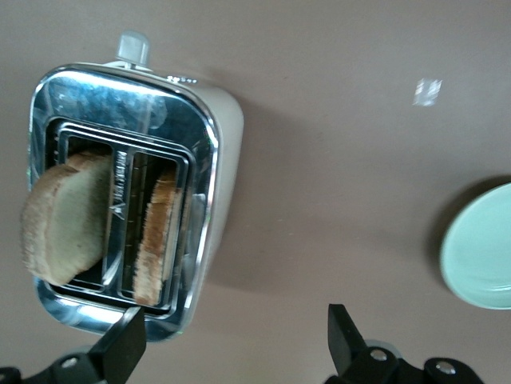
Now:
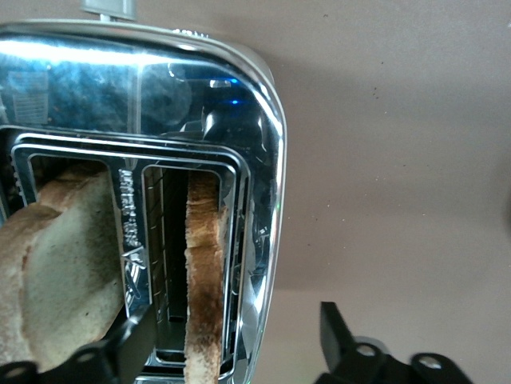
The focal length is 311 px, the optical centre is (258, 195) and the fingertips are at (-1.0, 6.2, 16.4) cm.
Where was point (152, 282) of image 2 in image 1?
[127, 233]
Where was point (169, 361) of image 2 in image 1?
[129, 297]
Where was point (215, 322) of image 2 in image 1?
[158, 247]
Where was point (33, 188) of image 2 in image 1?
[65, 156]
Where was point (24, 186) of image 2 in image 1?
[60, 154]
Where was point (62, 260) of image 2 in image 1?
[73, 201]
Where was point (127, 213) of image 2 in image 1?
[118, 179]
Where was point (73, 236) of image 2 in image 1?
[83, 189]
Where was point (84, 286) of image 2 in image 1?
[82, 225]
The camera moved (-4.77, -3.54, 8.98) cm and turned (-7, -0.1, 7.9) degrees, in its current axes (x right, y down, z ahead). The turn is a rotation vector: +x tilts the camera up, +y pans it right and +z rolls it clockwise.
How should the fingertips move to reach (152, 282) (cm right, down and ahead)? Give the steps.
In image 1: (127, 233)
Lens distortion: small
Corrected for the turn = (127, 233) rotated by (7, 0.1, -7.9) degrees = (133, 212)
Disparity in y = 212 - 282 = -70 px
Pixels from centre = 212 - 195 = 17 px
Depth = (focal length * move down - pixels from centre * move ahead) / disparity = (311 * (-3.54) - 17 * 8.98) / (-70) = (-1100.94 - 152.66) / (-70) = -1253.6 / (-70) = 17.9 cm
Right of the camera = (x - centre x) * depth / focal length = (152 - 258) * 17.9 / 311 = -6.1 cm
Down from the camera = (y - centre y) * depth / focal length = (282 - 195) * 17.9 / 311 = 5.0 cm
From the fingertips = (right, down, depth) - fingertips = (-6.1, 5.0, 17.9) - (-1.0, 6.2, 16.4) = (-5.1, -1.2, 1.5) cm
Would the fingertips close on that exact spot? no
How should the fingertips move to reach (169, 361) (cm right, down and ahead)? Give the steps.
In image 1: (129, 297)
Lens distortion: small
Corrected for the turn = (129, 297) rotated by (7, 0.1, -7.9) degrees = (146, 272)
Disparity in y = 272 - 361 = -89 px
Pixels from centre = 272 - 195 = 77 px
Depth = (focal length * move down - pixels from centre * move ahead) / disparity = (311 * (-3.54) - 77 * 8.98) / (-89) = (-1100.94 - 691.46) / (-89) = -1792.4 / (-89) = 20.1 cm
Right of the camera = (x - centre x) * depth / focal length = (169 - 258) * 20.1 / 311 = -5.8 cm
Down from the camera = (y - centre y) * depth / focal length = (361 - 195) * 20.1 / 311 = 10.7 cm
From the fingertips = (right, down, depth) - fingertips = (-5.8, 10.7, 20.1) - (-1.0, 6.2, 16.4) = (-4.8, 4.5, 3.7) cm
Would the fingertips close on that exact spot? no
